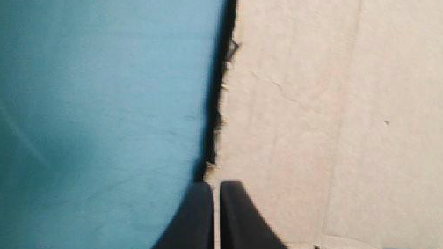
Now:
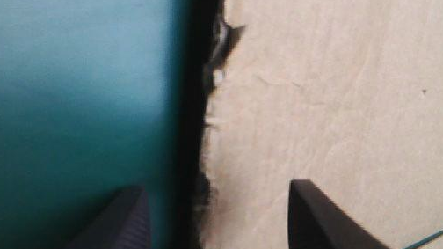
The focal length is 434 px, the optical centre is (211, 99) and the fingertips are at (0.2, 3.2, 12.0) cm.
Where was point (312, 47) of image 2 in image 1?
[286, 66]
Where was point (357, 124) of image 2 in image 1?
[326, 126]
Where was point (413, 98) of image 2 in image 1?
[376, 124]
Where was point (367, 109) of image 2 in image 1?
[334, 118]
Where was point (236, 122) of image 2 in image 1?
[239, 91]
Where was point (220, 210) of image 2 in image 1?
[227, 135]
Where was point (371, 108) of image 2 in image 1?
[338, 119]
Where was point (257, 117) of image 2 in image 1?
[250, 93]
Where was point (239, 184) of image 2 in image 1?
[239, 126]
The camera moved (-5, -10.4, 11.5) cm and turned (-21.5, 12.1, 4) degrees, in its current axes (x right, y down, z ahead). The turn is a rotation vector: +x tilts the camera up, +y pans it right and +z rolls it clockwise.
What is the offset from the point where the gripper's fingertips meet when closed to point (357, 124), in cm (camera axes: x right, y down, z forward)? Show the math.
Same point in image 1: (326, 126)
Lens distortion: small
Corrected for the turn = (326, 126) rotated by (21.5, -12.1, -4) degrees = (230, -45)
Shift in y = -45 - 124 = -169 px
Pixels from centre = -45 - 99 = -144 px
Depth = (focal length * move down - pixels from centre * move ahead) / shift = (434 * (-10.4) - (-144) * 11.5) / (-169) = (-4513.6 - (-1656)) / (-169) = -2857.6 / (-169) = 16.9 cm
Right of the camera = (x - centre x) * depth / focal length = (357 - 211) * 16.9 / 434 = 5.7 cm
Down from the camera = (y - centre y) * depth / focal length = (124 - 99) * 16.9 / 434 = 1.0 cm
From the fingertips = (right, down, depth) - fingertips = (5.7, 1.0, 16.9) - (0.2, 3.2, 12.0) = (5.5, -2.2, 4.9) cm
Between the fingers? no
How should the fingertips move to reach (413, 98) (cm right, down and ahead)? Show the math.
Same point in image 1: (376, 124)
Lens distortion: small
Corrected for the turn = (376, 124) rotated by (21.5, -12.1, -4) degrees = (278, -50)
Shift in y = -50 - 98 = -148 px
Pixels from centre = -50 - 99 = -149 px
Depth = (focal length * move down - pixels from centre * move ahead) / shift = (434 * (-10.4) - (-149) * 11.5) / (-148) = (-4513.6 - (-1713.5)) / (-148) = -2800.1 / (-148) = 18.9 cm
Right of the camera = (x - centre x) * depth / focal length = (413 - 211) * 18.9 / 434 = 8.8 cm
Down from the camera = (y - centre y) * depth / focal length = (98 - 99) * 18.9 / 434 = 0.0 cm
From the fingertips = (right, down, depth) - fingertips = (8.8, 0.0, 18.9) - (0.2, 3.2, 12.0) = (8.6, -3.2, 6.9) cm
Between the fingers? no
